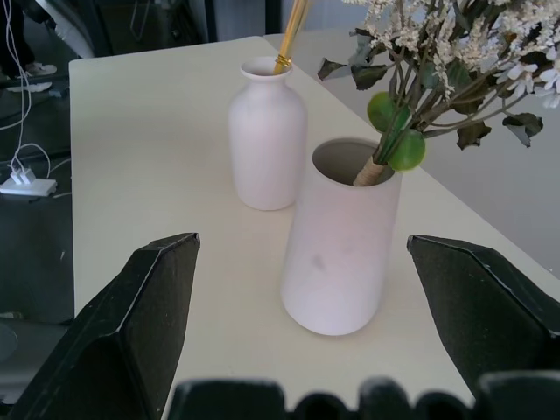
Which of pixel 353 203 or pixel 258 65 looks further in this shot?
pixel 258 65

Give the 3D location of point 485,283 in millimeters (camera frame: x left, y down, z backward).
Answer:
(-43, 16, -71)

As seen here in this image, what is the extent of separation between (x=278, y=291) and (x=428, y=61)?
0.210 m

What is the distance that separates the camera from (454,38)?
0.144 m

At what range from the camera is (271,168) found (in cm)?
33.3

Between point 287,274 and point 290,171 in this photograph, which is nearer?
point 287,274

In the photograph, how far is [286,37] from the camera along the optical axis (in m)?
0.284

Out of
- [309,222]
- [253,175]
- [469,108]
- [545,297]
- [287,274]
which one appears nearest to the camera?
[545,297]

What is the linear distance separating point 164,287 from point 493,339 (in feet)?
0.227

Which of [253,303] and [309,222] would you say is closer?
[309,222]

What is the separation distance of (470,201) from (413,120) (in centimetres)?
27.4

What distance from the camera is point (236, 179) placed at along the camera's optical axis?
361 millimetres

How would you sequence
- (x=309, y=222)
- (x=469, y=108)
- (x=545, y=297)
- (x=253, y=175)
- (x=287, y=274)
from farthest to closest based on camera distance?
(x=253, y=175) → (x=287, y=274) → (x=309, y=222) → (x=469, y=108) → (x=545, y=297)

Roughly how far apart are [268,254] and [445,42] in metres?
0.230

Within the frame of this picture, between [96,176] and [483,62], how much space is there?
40.4 centimetres

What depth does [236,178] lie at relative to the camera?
1.180ft

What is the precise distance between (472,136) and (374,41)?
0.237 feet

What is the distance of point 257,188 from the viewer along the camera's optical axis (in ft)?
1.150

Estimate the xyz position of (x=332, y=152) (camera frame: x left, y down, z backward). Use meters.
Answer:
(-0.037, -0.037, -0.225)

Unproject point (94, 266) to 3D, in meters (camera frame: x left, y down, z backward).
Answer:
(0.166, 0.053, -0.312)

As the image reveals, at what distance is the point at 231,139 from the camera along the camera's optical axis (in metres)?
0.336

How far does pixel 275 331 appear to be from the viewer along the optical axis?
272mm

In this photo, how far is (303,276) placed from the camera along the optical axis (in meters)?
0.244
